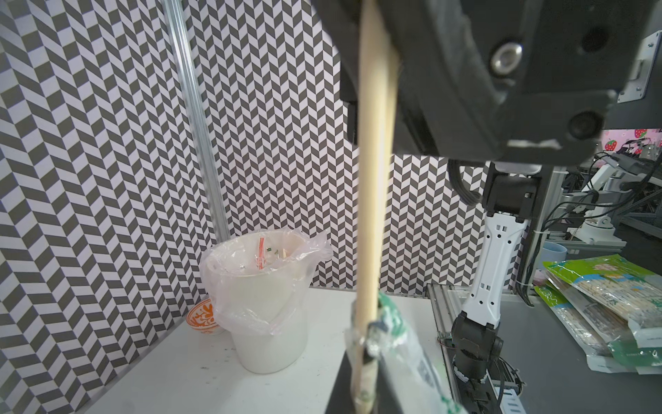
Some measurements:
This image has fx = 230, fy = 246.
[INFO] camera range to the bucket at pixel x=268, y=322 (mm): 411
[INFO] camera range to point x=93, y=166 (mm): 437
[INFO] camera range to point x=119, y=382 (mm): 483
